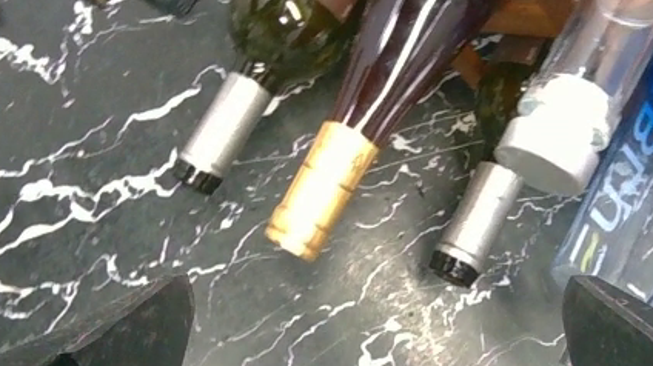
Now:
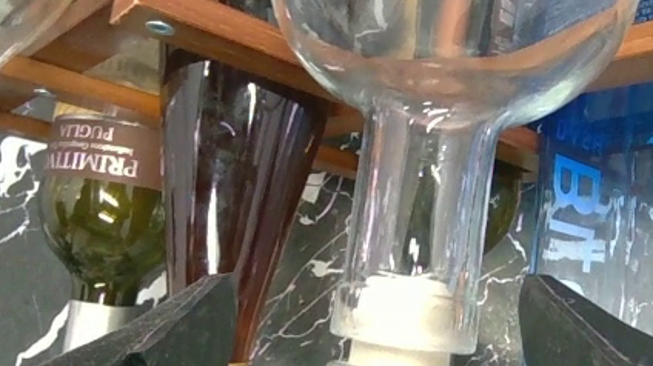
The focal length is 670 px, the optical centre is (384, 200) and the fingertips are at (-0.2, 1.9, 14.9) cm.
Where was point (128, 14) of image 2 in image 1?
out of view
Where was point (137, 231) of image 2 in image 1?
[301, 42]
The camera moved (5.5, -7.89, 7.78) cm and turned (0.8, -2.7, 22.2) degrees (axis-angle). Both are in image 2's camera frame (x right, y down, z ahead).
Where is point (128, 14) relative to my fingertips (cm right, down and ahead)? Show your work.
Same point in image 1: out of view, so can't triangulate
Estimated depth ≈ 16.9 cm
Right of the camera = (x − centre x) × depth ÷ focal length = (128 − 384) × 16.9 ÷ 670 = -6.5 cm
Down from the camera = (y − centre y) × depth ÷ focal length = (14 − 200) × 16.9 ÷ 670 = -4.7 cm
Offset = (right, down, depth) − fingertips = (-6.5, -4.7, 16.9) − (-0.2, 1.9, 14.9) = (-6.3, -6.6, 2.0) cm
Would closing now pinch that exact spot? no
